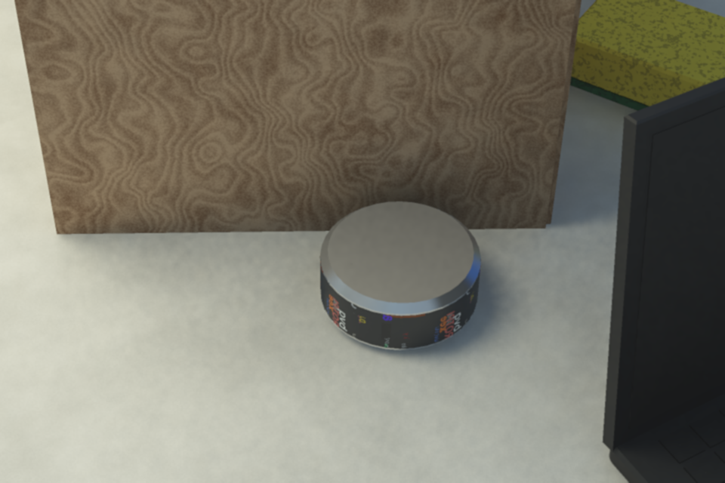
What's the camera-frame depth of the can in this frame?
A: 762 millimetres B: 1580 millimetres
A
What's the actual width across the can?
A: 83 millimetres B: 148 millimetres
A
